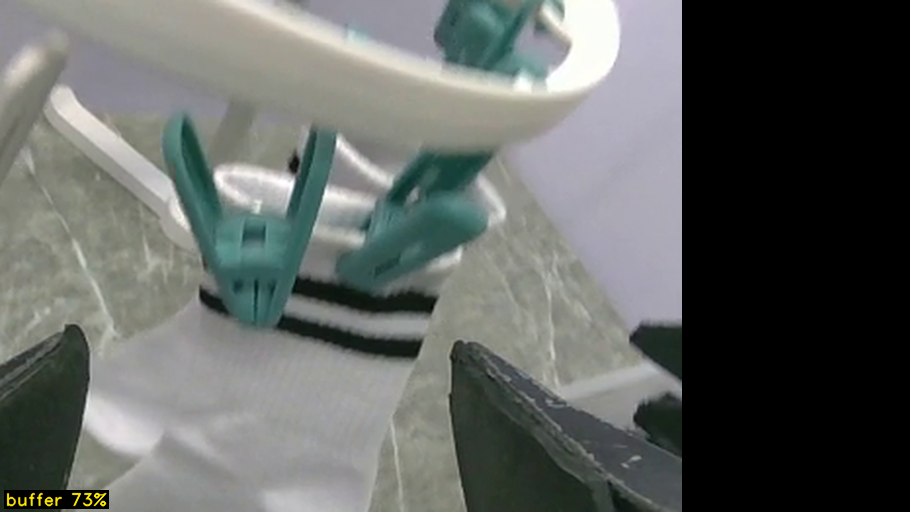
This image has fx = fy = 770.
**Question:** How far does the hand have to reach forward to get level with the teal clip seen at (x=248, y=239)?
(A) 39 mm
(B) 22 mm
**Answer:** A

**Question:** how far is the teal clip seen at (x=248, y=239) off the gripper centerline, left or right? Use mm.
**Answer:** 6 mm left

